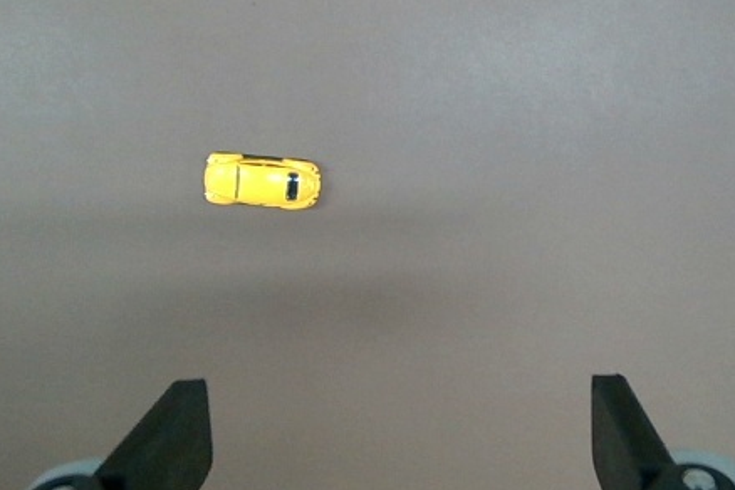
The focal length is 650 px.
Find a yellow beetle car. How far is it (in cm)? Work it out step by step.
Position in the image: (249, 180)
Opposite edges: (204, 177), (322, 185)
Size in the image = √((322 − 204)² + (185 − 177)²) = 118 px
True size ≈ 10.5 cm
Depth = focal length × true size / size in the image = 650 × 10.5 / 118 = 57.8 cm
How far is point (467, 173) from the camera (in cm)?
61.3
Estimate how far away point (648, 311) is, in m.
0.62
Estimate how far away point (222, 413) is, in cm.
62.3
